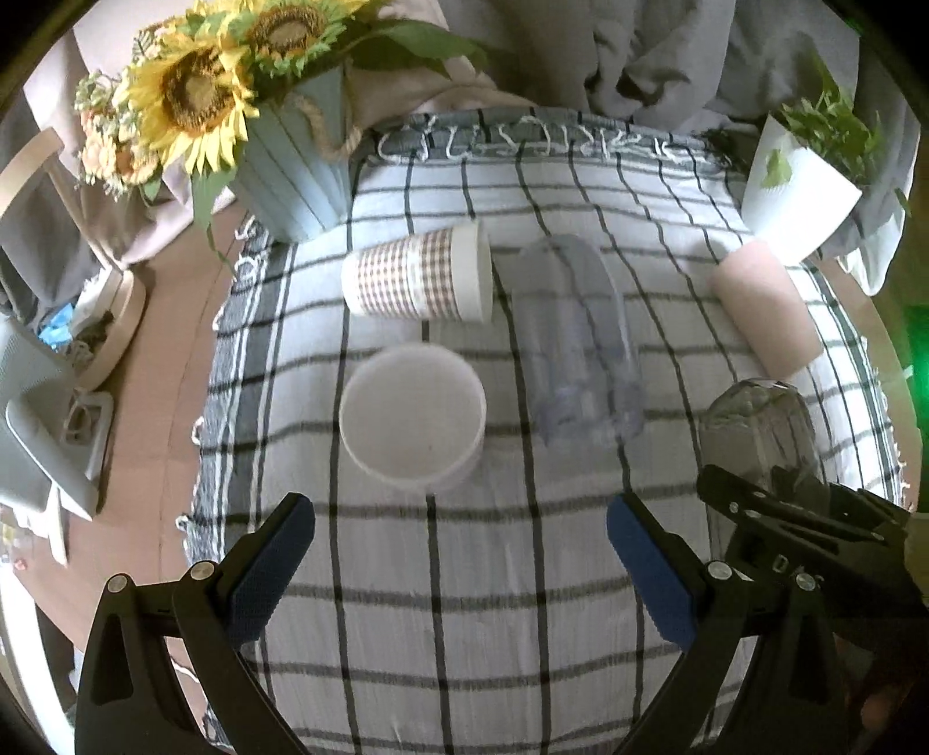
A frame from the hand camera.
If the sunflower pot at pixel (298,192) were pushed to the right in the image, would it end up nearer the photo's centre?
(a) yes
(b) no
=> a
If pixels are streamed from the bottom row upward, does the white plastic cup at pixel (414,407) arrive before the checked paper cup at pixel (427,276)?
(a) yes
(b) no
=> a
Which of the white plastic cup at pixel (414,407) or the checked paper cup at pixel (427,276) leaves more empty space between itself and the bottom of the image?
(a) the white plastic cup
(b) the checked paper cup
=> b
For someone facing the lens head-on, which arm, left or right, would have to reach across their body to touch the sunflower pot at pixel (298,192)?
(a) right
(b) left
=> b
